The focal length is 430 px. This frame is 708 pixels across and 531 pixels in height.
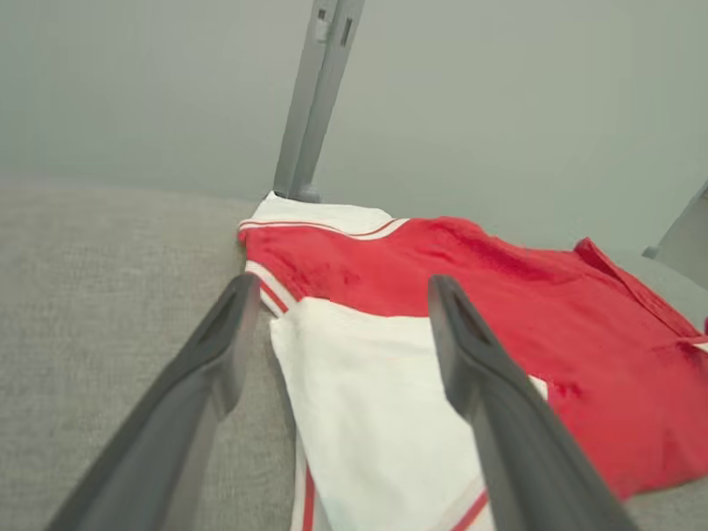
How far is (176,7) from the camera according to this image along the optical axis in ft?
1.67

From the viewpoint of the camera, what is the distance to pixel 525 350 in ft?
0.89

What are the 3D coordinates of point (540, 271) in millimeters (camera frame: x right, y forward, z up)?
(158, 371, -5)

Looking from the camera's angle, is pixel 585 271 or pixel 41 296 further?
pixel 585 271

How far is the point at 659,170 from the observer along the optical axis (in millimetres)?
978

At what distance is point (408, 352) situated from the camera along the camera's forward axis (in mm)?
216

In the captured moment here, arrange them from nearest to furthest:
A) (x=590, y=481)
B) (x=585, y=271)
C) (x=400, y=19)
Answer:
(x=590, y=481) → (x=585, y=271) → (x=400, y=19)

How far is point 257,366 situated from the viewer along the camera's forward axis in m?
0.20

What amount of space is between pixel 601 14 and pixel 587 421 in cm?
75.1

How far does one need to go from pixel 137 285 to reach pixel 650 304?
1.448ft

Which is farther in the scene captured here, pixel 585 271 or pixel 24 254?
pixel 585 271

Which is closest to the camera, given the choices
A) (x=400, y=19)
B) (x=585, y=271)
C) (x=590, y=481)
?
(x=590, y=481)

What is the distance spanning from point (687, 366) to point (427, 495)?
28.1 centimetres

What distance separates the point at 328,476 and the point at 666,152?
1.10m

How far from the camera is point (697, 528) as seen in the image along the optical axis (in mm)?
212

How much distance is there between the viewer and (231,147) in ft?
2.07

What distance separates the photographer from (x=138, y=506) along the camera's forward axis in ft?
0.20

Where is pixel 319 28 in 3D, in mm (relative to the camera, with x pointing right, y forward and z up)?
(-47, 583, 326)

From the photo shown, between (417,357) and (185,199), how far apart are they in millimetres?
219

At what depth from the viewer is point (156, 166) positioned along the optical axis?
61.0 centimetres

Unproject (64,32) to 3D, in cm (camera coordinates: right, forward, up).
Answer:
(-34.6, 48.2, 27.9)

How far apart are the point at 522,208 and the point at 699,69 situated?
42.1 centimetres

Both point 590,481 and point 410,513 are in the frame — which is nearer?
point 590,481
